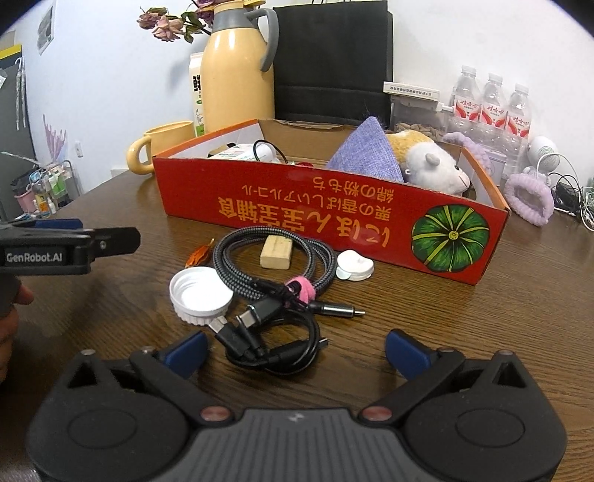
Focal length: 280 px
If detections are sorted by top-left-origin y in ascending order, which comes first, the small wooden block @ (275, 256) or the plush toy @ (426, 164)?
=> the plush toy
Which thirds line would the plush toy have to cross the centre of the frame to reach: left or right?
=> left
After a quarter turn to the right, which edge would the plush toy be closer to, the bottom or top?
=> bottom
